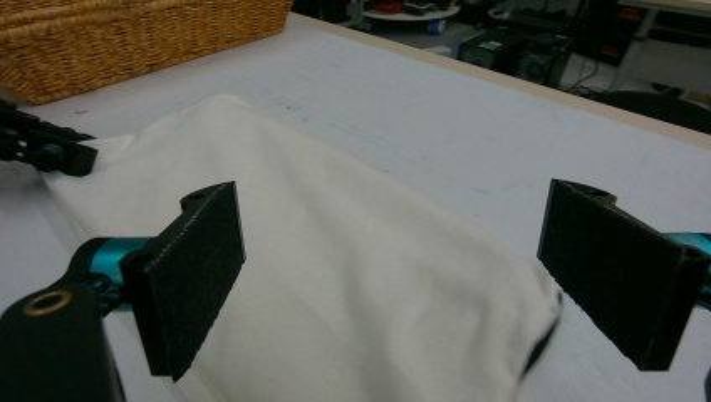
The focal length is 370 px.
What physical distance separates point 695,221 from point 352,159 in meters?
0.253

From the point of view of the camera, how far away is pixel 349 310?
0.199 meters

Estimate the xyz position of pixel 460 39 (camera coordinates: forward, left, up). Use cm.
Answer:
(259.3, -75.2, 115.2)

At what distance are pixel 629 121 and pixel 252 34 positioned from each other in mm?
484

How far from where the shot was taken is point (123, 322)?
191mm

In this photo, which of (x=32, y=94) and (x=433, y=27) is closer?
(x=32, y=94)

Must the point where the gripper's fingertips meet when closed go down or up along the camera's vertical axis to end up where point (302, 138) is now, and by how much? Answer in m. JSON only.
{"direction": "up", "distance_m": 0.063}

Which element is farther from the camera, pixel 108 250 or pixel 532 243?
pixel 532 243

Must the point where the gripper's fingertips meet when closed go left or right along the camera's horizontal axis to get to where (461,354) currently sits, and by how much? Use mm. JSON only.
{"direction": "right", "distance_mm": 45}

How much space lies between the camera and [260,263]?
0.727 feet

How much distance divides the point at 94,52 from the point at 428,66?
1.241 ft

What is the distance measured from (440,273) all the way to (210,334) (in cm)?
13.2

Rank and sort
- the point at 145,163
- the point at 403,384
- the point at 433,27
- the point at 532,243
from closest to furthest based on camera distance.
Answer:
the point at 403,384 < the point at 532,243 < the point at 145,163 < the point at 433,27

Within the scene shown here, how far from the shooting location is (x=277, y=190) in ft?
0.906

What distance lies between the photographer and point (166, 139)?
32.6cm

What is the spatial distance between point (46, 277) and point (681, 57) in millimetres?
1893

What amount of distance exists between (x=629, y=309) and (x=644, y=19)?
70.09 inches

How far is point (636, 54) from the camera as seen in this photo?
1.406 m

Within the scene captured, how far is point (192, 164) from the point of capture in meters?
0.298

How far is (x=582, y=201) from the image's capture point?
86 millimetres

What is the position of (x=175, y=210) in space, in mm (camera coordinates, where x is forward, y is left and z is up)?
(257, 127, -7)

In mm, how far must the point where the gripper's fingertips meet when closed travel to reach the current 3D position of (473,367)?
111

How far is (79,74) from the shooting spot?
1.241 feet

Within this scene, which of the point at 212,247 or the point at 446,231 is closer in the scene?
the point at 212,247

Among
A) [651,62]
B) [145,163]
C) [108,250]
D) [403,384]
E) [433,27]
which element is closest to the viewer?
[108,250]

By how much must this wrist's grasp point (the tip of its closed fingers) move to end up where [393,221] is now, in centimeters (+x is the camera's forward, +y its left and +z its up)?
(14.0, -1.8, -0.8)

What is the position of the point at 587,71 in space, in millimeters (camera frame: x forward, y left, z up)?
(2134, -1373, 764)
